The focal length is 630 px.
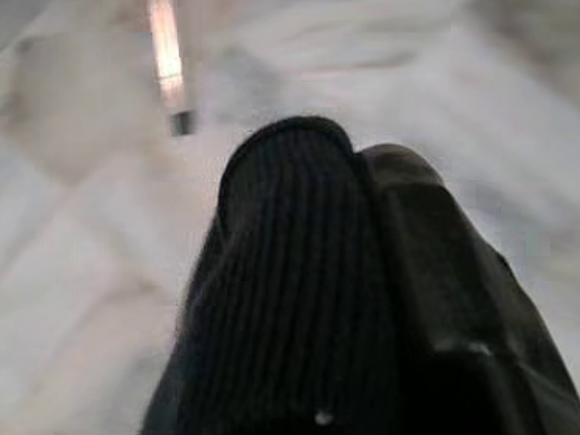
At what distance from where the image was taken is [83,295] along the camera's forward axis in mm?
812

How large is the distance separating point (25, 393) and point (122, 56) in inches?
20.64

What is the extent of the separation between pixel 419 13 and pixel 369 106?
0.190 meters

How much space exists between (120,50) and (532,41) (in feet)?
2.045

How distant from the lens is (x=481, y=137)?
2.824ft

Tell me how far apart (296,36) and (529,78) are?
34.2 centimetres

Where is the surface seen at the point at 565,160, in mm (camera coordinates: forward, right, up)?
(842, 358, 75)

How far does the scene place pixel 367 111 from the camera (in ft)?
2.906

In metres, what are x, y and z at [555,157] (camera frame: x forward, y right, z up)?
(0.845, 0.347, 0.080)

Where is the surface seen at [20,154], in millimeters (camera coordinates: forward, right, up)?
(913, -402, 95)

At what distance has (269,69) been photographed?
0.937m

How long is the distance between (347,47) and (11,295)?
1.949 ft

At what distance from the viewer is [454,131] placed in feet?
2.840

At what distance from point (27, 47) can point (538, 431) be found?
42.91 inches

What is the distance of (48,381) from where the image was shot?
77.5cm

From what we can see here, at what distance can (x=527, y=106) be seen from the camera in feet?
2.867

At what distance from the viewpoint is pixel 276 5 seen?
1.001 metres

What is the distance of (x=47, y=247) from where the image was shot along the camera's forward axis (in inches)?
33.18
